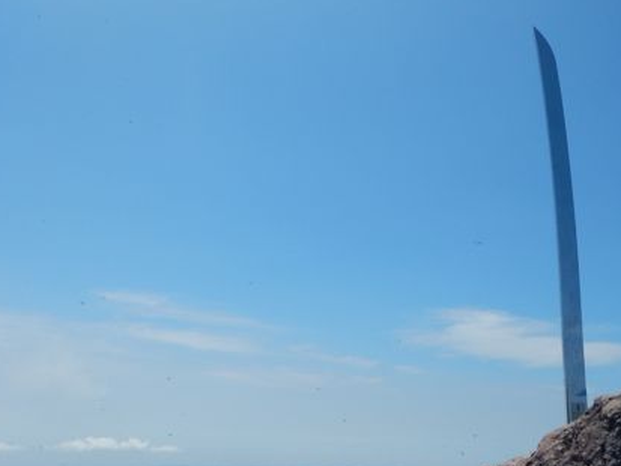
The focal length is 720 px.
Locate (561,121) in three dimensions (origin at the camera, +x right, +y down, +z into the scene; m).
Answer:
(6.12, -2.73, 17.06)

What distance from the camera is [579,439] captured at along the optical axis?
27.7 feet

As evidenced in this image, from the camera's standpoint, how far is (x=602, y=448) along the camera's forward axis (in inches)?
321

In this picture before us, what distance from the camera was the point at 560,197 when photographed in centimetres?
1623

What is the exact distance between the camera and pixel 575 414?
13.4 m

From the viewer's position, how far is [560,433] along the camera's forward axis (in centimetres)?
886

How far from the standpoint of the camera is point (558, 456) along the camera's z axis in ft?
27.8

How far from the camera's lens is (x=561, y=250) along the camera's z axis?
15.4m

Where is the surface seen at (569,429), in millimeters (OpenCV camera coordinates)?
(3219, 2437, 8801)

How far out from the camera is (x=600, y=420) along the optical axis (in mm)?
8489

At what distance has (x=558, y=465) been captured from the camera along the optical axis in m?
8.33
